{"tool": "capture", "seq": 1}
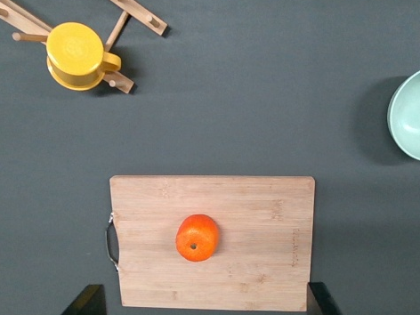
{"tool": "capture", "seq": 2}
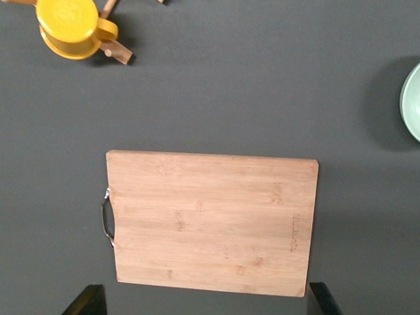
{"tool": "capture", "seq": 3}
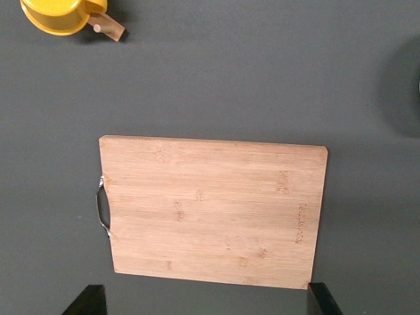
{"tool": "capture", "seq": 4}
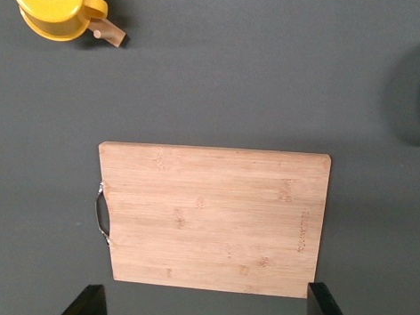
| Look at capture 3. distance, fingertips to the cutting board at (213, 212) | 365 millimeters |
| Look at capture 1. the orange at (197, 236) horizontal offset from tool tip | left 39 millimeters |
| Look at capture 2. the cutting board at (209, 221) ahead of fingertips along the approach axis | 394 millimeters |
